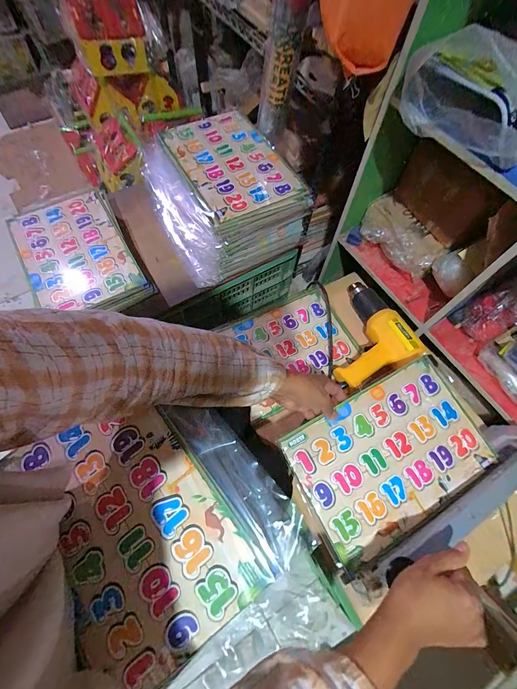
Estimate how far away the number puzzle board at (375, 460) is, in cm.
47.5
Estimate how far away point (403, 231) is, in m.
0.621
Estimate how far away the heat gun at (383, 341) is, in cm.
62.2
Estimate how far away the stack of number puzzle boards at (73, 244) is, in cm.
64.9
